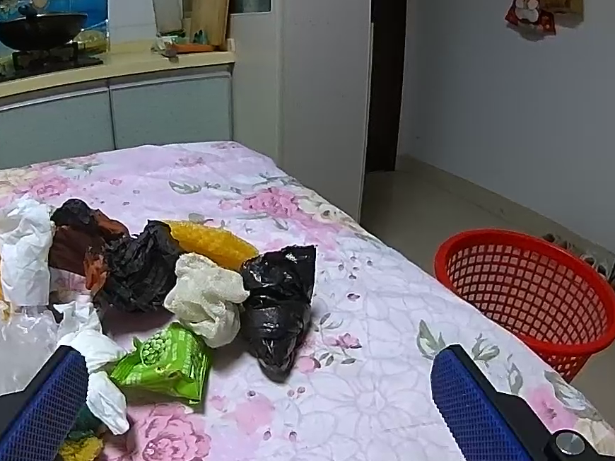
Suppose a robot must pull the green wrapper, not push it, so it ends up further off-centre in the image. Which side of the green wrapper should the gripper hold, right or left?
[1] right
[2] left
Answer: [2]
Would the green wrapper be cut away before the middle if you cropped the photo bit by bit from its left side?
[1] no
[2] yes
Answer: [2]
